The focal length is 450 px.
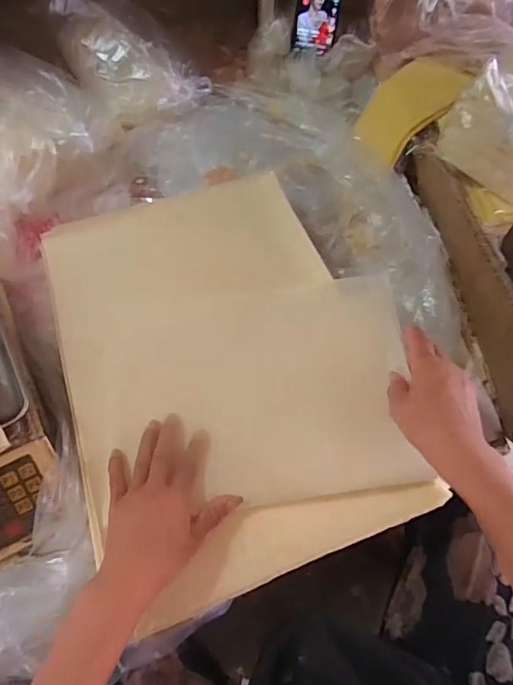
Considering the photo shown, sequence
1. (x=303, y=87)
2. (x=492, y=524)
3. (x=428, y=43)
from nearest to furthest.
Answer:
1. (x=492, y=524)
2. (x=428, y=43)
3. (x=303, y=87)

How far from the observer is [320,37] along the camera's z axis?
2.556ft

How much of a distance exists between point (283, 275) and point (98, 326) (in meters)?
0.234

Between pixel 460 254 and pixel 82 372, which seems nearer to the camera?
pixel 82 372

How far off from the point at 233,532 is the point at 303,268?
0.314 meters

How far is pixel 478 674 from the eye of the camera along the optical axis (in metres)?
0.446

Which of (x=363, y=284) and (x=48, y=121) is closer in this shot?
(x=363, y=284)

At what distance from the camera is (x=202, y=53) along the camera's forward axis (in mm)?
878

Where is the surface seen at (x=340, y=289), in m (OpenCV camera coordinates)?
(0.100, -0.064, 0.538)

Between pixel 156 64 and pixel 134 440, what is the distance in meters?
0.597

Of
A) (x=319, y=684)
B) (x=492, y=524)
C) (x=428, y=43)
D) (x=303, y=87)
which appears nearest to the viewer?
(x=492, y=524)

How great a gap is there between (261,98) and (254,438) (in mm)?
626

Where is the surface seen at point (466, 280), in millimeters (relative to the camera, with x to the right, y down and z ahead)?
(281, -83, 604)

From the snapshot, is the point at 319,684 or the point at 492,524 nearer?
the point at 492,524

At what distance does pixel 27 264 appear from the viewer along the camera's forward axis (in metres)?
0.627

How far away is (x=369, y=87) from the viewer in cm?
75.6

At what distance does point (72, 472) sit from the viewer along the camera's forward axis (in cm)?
43.9

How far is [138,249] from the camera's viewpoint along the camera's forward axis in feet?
1.900

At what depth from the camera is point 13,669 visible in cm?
38.9

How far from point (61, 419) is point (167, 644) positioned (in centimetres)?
25.0

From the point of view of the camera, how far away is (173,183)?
0.672 meters

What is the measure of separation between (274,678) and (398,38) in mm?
892

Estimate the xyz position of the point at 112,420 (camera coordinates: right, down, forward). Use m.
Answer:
(-0.153, 0.083, 0.472)
